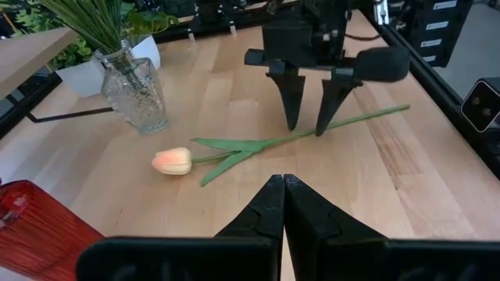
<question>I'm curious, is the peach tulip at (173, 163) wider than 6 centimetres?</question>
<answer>No.</answer>
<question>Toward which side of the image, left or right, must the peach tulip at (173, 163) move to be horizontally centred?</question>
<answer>Right.</answer>
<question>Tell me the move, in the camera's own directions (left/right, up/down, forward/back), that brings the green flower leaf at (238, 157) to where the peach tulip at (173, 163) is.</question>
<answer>Left: 7.8 centimetres, down: 0.6 centimetres and back: 1.9 centimetres.</answer>
